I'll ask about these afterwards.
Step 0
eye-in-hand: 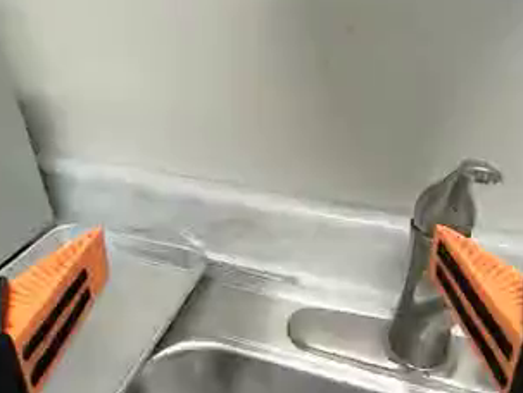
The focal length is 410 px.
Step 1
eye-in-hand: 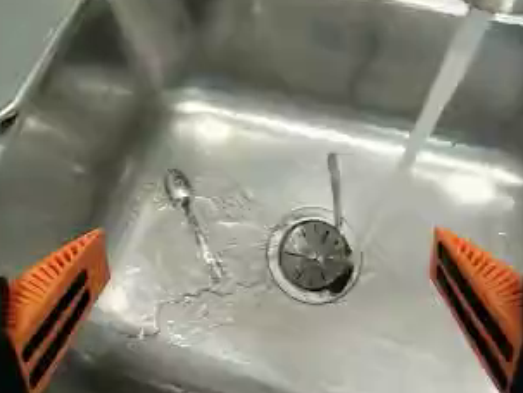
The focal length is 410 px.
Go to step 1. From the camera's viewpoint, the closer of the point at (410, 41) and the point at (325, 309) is the point at (410, 41).
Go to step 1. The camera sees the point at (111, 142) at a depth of 46.4 cm.
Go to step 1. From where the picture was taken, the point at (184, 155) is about 54.1 cm away.
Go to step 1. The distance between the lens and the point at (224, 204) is 53.0 cm.
